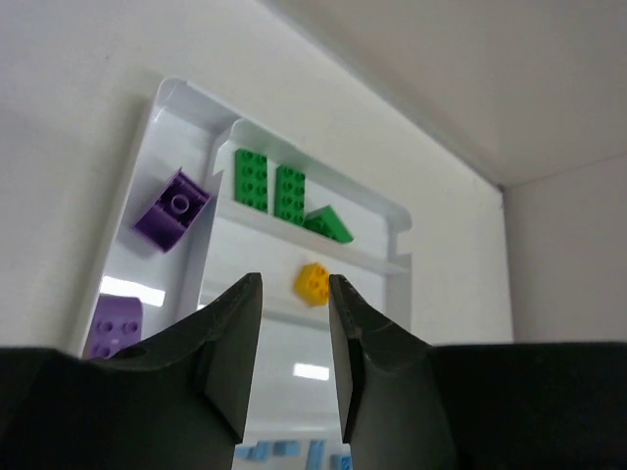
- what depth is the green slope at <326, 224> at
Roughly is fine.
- approx. 39 centimetres
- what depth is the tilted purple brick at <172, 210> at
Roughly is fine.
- approx. 28 centimetres
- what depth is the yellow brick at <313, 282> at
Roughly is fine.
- approx. 37 centimetres
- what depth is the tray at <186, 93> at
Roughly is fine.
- approx. 31 centimetres
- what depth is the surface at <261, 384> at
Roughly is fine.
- approx. 34 centimetres
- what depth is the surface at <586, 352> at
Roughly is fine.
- approx. 3 centimetres
